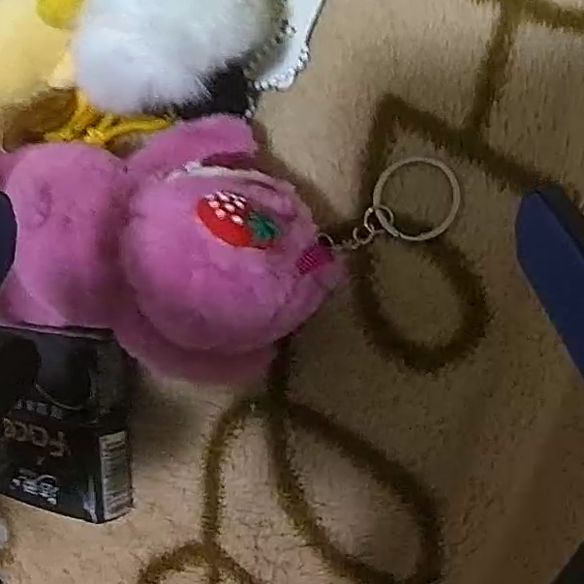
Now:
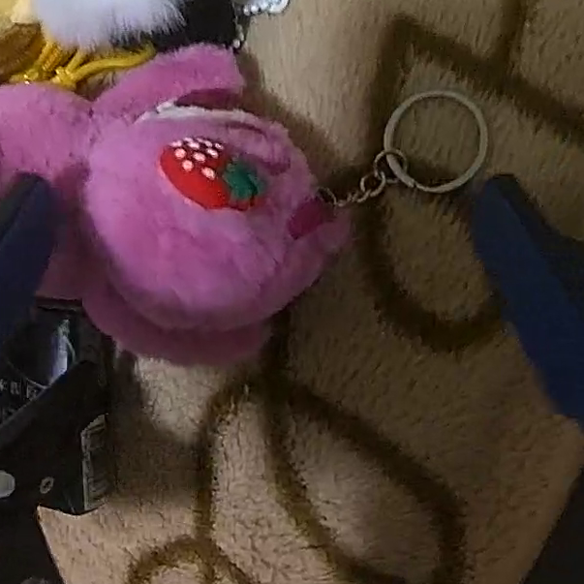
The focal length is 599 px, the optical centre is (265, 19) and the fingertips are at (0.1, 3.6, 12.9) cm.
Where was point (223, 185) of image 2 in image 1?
[248, 229]
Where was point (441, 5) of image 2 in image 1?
[423, 85]
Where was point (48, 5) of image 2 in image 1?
[91, 76]
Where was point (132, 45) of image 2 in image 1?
[161, 112]
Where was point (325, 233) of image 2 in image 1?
[326, 272]
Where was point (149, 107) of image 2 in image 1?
[178, 165]
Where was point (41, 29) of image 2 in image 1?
[76, 94]
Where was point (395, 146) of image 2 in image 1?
[383, 203]
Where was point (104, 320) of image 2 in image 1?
[131, 344]
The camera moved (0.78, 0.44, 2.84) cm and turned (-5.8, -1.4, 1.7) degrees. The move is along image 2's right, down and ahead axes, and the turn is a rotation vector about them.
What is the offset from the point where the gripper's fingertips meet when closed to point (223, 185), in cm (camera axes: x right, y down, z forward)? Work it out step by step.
Same point in image 1: (248, 229)
Lens distortion: small
With the camera's turn undone = (248, 229) rotated by (5.8, 1.4, -1.7) degrees = (268, 163)
Disparity in x = 268 - 223 = 45 px
Pixels from centre = 268 - 265 = 3 px
Depth = (focal length · move right - pixels from centre · move ahead) / disparity = (599 · 0.78 - 3 · 2.84) / 45 = (467.22 - 8.52) / 45 = 458.7 / 45 = 10.2 cm
Right of the camera = (x - centre x) · depth / focal length = (223 - 265) · 10.2 / 599 = -0.7 cm
Down from the camera = (y - centre y) · depth / focal length = (185 - 19) · 10.2 / 599 = 2.8 cm
From the fingertips = (right, down, depth) - fingertips = (-0.7, 2.8, 10.2) - (0.1, 3.6, 12.9) = (-0.8, -0.8, -2.7) cm
Would closing now pinch that exact spot? maybe
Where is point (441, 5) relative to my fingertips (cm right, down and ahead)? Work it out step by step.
Same point in image 1: (423, 85)
Lens distortion: too large to triangulate
Estimated depth ≈ 14.4 cm
Right of the camera = (x - centre x) · depth / focal length = (441 - 265) · 14.4 / 599 = 4.2 cm
Down from the camera = (y - centre y) · depth / focal length = (5 - 19) · 14.4 / 599 = -0.3 cm
From the fingertips = (right, down, depth) - fingertips = (4.2, -0.3, 14.4) - (0.1, 3.6, 12.9) = (4.1, -3.9, 1.5) cm
Would closing now pinch that exact spot? no
